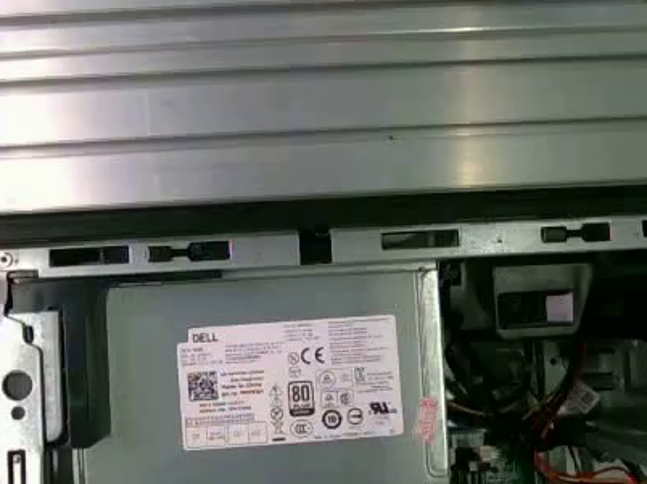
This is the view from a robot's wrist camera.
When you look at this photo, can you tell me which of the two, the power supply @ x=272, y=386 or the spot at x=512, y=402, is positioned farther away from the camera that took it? The spot at x=512, y=402
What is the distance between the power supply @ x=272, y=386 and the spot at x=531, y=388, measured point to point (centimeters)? ~21.0 centimeters
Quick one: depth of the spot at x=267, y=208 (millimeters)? ~215 millimeters
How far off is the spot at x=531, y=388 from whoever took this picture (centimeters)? ~37.2 centimeters
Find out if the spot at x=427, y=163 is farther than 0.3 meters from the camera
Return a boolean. True
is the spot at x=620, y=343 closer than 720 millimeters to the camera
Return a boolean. True
